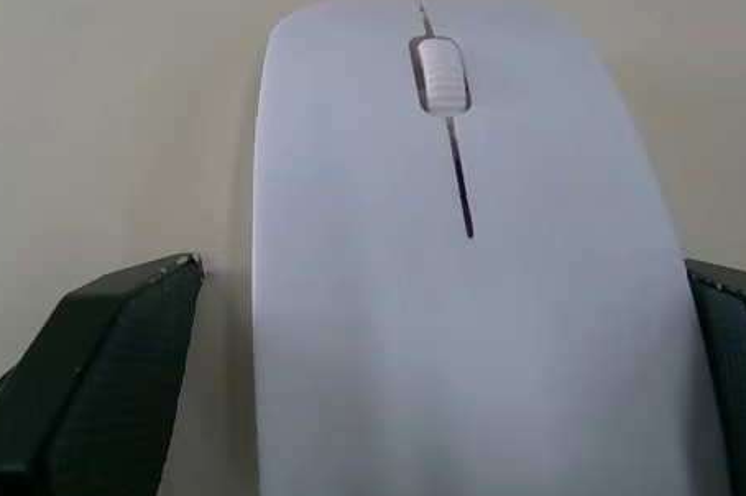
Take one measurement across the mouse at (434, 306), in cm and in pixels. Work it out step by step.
Actual size ≈ 5.8 cm
Edges: (252, 306), (694, 306)
Size in the image = 694 - 252 = 442 px
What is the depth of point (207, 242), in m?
0.102
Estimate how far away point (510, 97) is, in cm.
10.1
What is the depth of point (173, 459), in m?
0.085
